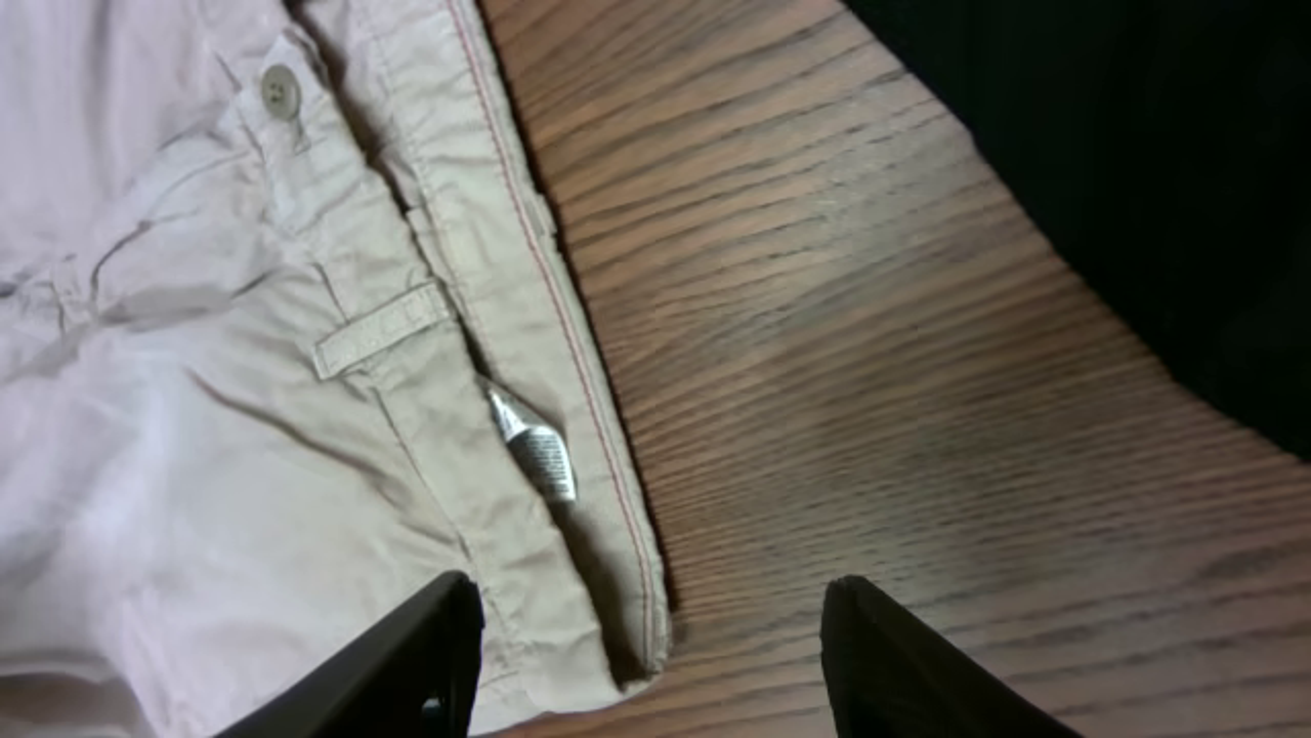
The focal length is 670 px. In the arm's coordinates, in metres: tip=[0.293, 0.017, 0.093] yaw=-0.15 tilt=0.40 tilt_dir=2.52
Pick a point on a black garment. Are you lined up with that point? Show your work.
Black garment: at (1131, 101)
Going straight down, the gripper lands at: (780, 406)
Offset right in the picture ≈ 0.070 m
Offset up in the picture ≈ 0.077 m
Picture right, in the arm's axes = (cos(yaw), sin(yaw)) = (cos(-0.15), sin(-0.15)) = (0.989, -0.149)
Picture up, in the arm's axes = (-sin(yaw), cos(yaw)) = (0.149, 0.989)
Move = offset right × picture right + offset up × picture up = 0.070 × (0.989, -0.149) + 0.077 × (0.149, 0.989) = (0.081, 0.066) m
Target = tip + move = (0.293, 0.017) + (0.081, 0.066) = (0.374, 0.083) m
Length of the move = √(0.081² + 0.066²) = 0.104 m
Lined up (within 0.02 m)? 0.104 ≥ 0.02, so no
